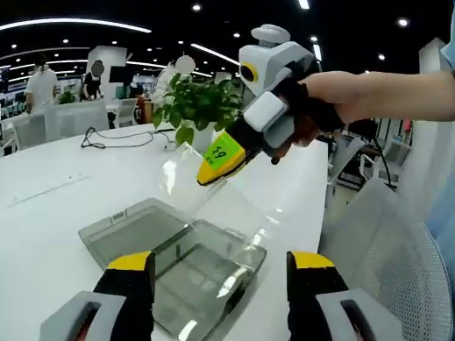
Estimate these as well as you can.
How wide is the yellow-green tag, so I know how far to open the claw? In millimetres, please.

Approx. 19 mm.

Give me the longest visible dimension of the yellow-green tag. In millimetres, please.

Approx. 28 mm.

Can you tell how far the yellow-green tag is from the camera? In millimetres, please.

Approx. 151 mm.

